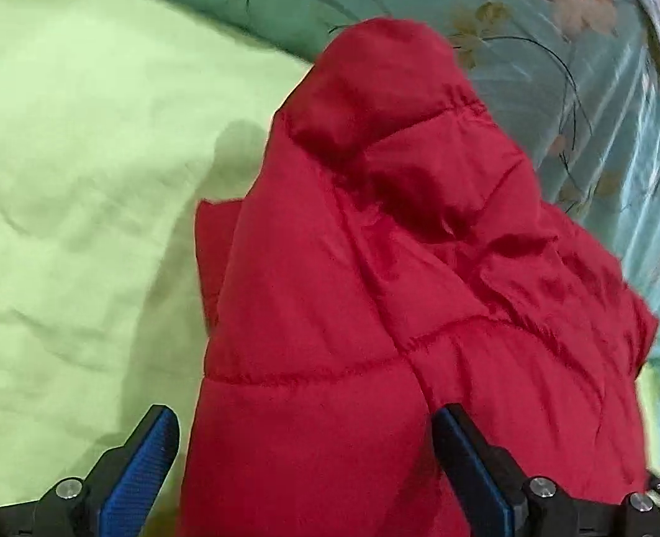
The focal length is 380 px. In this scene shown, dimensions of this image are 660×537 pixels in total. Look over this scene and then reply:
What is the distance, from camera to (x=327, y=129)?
0.143 meters

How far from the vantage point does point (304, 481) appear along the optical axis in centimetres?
8.7

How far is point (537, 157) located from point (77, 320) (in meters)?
0.409

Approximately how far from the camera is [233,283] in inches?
4.49

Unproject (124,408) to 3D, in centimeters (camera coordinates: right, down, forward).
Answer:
(-7.7, 5.1, 12.2)

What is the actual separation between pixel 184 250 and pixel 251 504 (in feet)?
0.390

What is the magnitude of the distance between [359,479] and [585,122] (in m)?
0.391

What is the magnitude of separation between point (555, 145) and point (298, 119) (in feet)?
1.031

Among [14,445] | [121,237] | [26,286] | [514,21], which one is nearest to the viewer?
[14,445]

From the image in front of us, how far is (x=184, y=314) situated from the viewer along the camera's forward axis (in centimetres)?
15.5

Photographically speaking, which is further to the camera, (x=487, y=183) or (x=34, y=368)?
(x=487, y=183)

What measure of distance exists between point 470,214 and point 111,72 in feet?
0.680

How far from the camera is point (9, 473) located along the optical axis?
83 mm

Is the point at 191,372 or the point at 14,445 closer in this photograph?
the point at 14,445

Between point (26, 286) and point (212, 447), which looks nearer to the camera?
point (212, 447)

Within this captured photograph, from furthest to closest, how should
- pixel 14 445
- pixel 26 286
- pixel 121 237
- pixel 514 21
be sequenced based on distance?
1. pixel 514 21
2. pixel 121 237
3. pixel 26 286
4. pixel 14 445

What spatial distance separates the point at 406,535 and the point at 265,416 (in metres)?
0.055

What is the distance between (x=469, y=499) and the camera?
0.079 metres

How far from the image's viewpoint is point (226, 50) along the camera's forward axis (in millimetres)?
237

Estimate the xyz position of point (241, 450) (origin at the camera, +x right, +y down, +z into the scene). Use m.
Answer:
(-0.022, 0.047, 0.089)

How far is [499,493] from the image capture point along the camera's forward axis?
2.67 inches

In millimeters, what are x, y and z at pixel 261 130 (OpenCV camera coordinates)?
(-41, -86, 225)

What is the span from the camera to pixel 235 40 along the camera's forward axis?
0.248 meters
